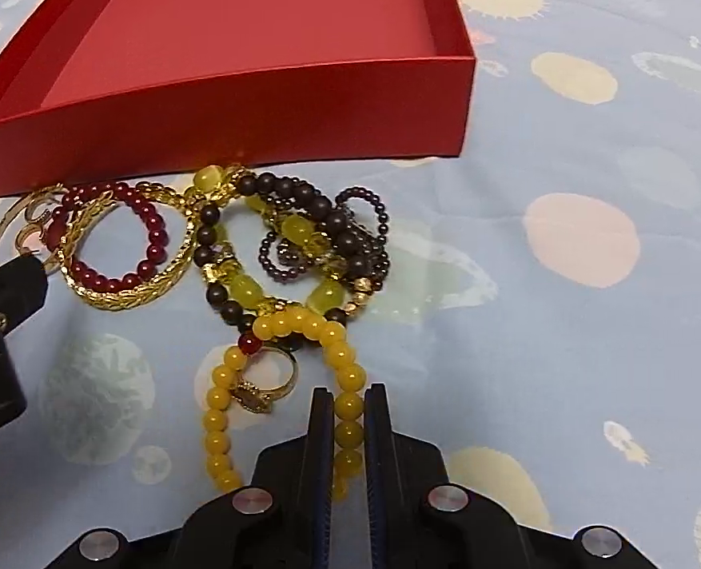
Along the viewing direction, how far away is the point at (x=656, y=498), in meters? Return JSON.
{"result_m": 0.128}
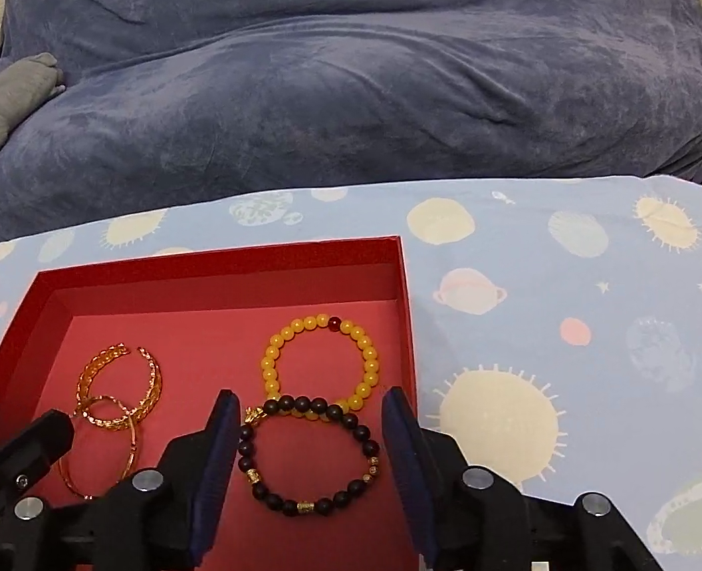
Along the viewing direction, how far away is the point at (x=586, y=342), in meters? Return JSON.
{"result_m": 0.205}
